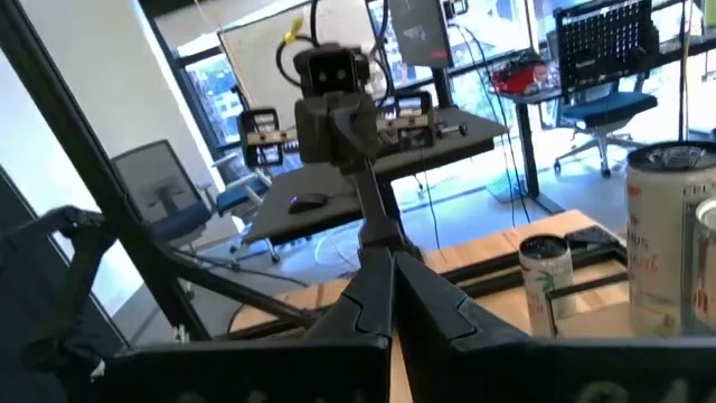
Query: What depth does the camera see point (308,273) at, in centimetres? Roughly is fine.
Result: The depth is 255 cm.
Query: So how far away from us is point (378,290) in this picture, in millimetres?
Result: 76 mm from the camera.
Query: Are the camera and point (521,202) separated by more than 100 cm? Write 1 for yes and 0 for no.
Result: 1
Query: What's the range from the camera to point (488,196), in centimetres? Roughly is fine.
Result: 277 cm or so.
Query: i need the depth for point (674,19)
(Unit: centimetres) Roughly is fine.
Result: Estimated at 215 cm.
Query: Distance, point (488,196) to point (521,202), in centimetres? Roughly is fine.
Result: About 28 cm.
